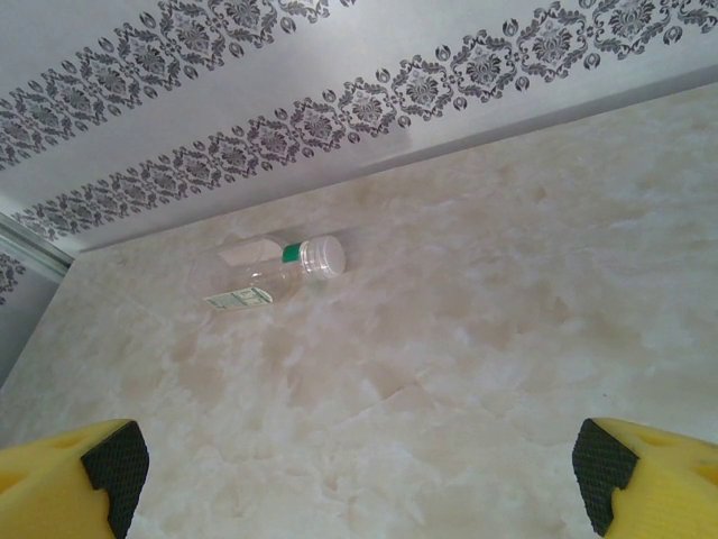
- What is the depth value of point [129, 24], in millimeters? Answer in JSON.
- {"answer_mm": 408}
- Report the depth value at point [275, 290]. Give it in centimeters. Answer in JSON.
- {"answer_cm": 43.8}
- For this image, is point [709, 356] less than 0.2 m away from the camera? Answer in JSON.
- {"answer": false}
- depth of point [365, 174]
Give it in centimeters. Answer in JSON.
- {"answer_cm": 52.7}
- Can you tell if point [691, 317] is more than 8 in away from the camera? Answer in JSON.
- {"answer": true}
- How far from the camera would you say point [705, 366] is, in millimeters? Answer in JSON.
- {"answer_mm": 263}
